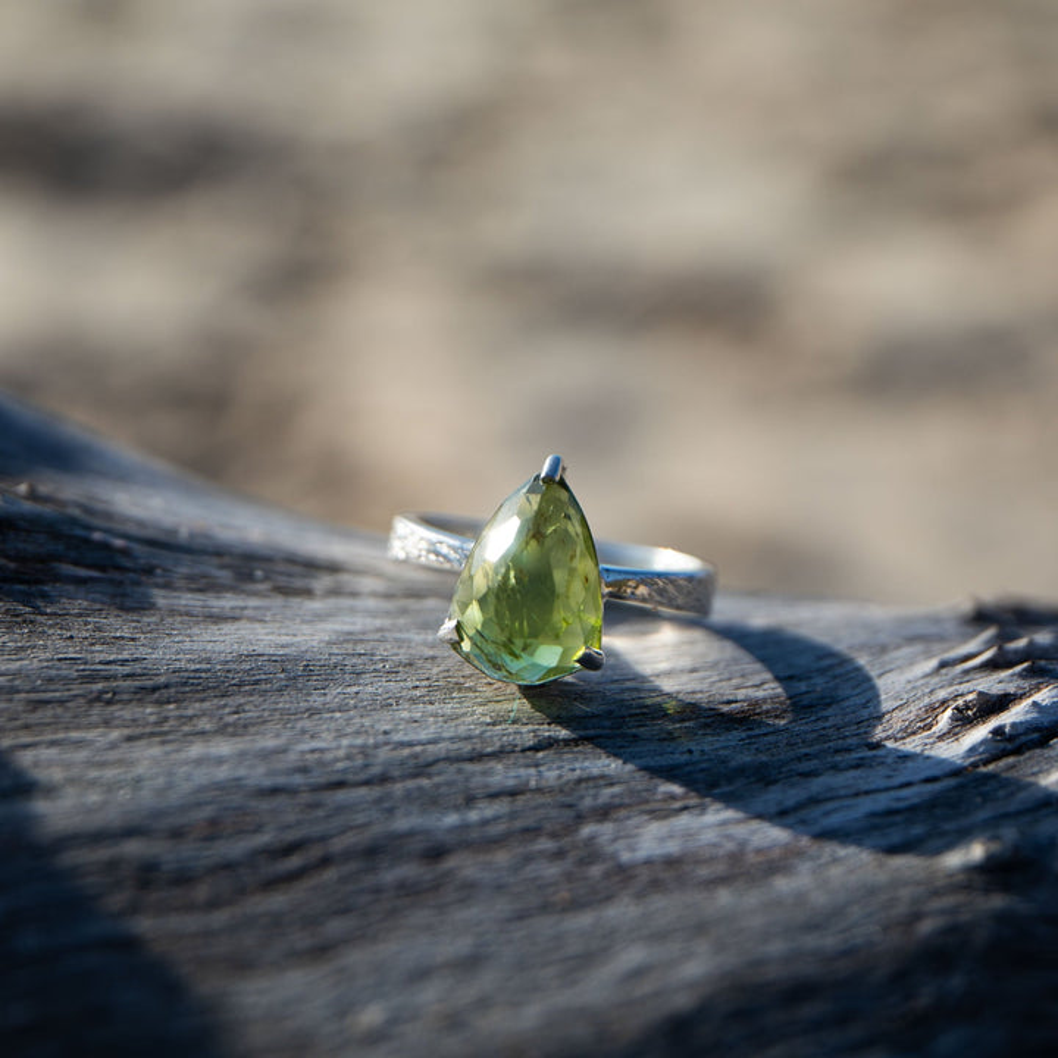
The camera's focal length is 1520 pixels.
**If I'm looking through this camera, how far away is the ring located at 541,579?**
3.4 inches from the camera.

